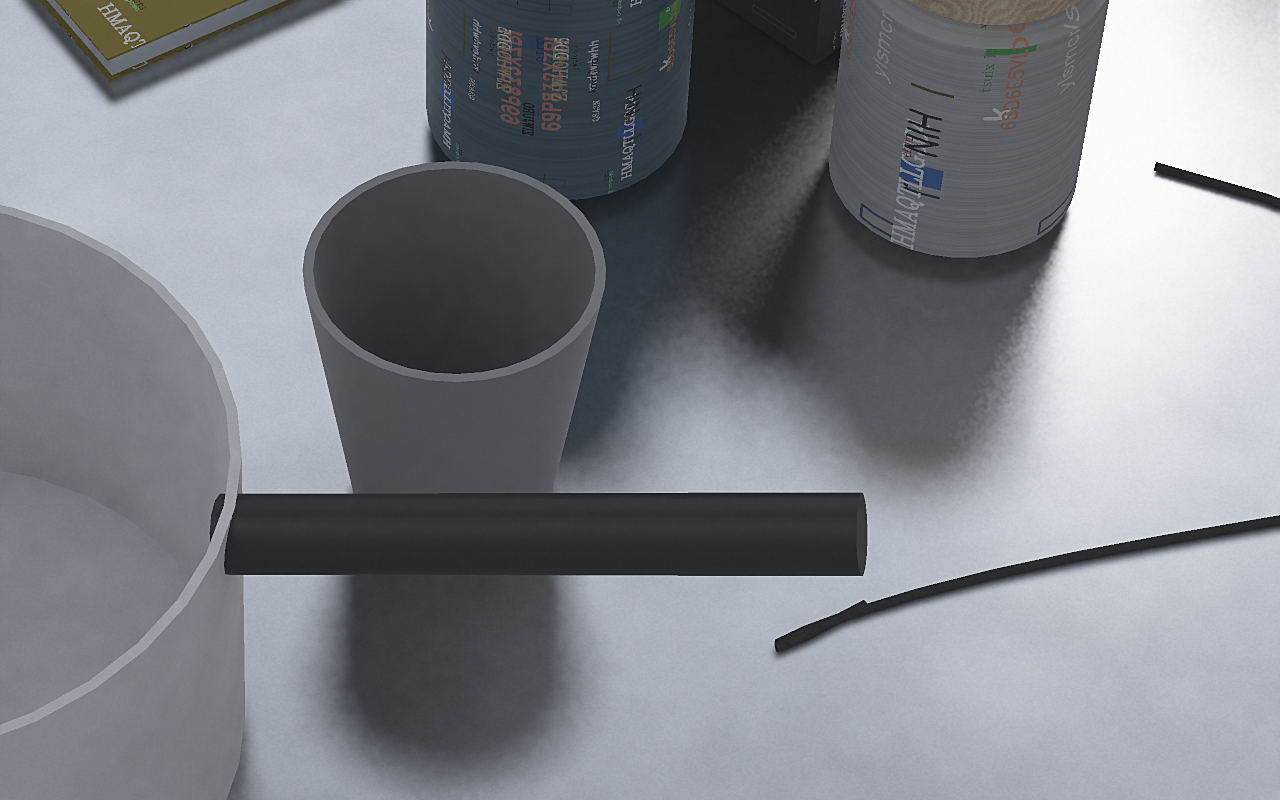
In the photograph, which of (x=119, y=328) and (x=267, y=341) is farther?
(x=267, y=341)

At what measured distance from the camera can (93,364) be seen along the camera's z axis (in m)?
1.126

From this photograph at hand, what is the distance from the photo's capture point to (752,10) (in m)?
1.324

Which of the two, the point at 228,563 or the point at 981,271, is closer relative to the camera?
the point at 228,563

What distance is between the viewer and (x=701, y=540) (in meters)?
1.003

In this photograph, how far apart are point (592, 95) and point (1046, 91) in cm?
14.3

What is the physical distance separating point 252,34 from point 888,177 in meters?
0.231

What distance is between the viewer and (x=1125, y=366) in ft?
4.043

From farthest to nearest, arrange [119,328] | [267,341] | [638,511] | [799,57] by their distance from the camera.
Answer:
[799,57], [267,341], [119,328], [638,511]

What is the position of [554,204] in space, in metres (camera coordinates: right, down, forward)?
(-0.025, -0.057, 1.139)

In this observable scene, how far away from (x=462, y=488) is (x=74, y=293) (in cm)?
12.6

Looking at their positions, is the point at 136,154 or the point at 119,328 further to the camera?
the point at 136,154

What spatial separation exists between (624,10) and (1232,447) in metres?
0.233

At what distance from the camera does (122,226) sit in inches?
49.39

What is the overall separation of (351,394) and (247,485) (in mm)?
82

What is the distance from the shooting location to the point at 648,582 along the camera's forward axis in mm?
1166

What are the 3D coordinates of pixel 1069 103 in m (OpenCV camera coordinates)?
(0.134, -0.093, 1.218)

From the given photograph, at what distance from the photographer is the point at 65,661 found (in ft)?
3.715

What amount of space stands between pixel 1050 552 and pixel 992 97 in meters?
0.142

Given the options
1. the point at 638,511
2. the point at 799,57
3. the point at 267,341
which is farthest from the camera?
the point at 799,57

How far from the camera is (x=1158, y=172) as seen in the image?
1.291 m

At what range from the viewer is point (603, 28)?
1.208m

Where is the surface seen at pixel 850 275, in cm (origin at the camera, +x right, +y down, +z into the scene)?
(6.8, -4.0, 125.3)
